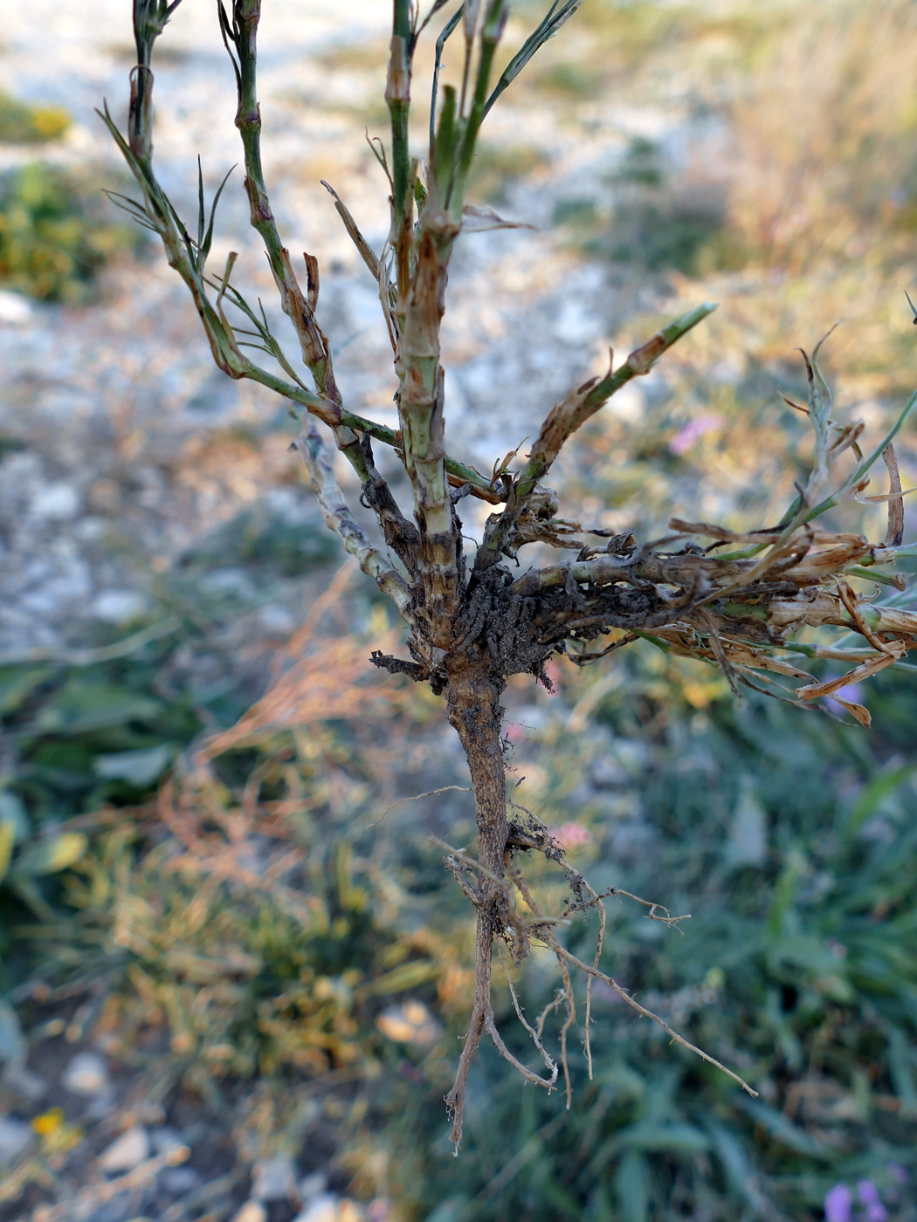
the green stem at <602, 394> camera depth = 126 millimetres
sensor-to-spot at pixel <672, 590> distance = 147 millimetres
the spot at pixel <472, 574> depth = 155 millimetres
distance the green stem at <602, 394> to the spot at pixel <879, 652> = 64 millimetres
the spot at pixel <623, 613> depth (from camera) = 150 millimetres
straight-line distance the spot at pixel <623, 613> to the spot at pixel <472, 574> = 27 millimetres
